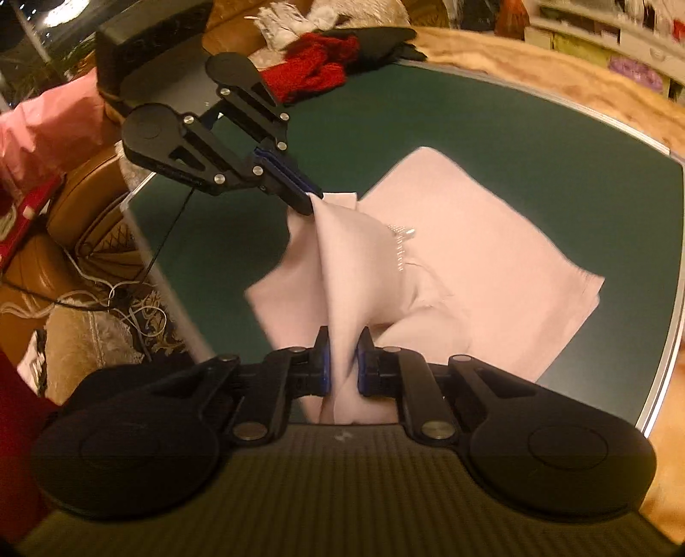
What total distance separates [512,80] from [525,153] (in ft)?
0.751

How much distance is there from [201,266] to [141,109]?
0.711 ft

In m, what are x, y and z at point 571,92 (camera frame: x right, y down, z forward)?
(0.375, -0.285, 0.367)

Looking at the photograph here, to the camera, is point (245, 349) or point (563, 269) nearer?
point (563, 269)

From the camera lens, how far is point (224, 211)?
15.70 inches

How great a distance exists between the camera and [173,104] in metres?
0.183

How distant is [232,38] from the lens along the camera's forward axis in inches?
47.97

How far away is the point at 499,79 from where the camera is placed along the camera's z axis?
1.327 ft

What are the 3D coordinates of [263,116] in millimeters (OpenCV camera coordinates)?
(-62, -114, 219)

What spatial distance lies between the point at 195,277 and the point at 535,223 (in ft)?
1.217

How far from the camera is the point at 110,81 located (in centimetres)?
14.4

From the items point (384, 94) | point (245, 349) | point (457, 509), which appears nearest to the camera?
point (457, 509)

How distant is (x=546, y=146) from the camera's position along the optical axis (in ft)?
0.993

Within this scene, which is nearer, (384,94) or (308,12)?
(384,94)

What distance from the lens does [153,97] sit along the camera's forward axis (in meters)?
0.175

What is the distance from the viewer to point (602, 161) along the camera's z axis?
0.268m

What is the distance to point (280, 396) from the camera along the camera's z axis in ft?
0.225

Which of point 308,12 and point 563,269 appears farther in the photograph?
point 308,12

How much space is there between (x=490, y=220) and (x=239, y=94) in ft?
0.795

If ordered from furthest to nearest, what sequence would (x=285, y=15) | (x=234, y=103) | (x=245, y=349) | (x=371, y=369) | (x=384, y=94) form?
1. (x=285, y=15)
2. (x=384, y=94)
3. (x=245, y=349)
4. (x=234, y=103)
5. (x=371, y=369)

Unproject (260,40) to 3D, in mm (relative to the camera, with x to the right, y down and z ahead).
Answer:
(-424, -1128, 1267)

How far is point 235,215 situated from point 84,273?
79.1 centimetres

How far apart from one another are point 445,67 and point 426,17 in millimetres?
1159
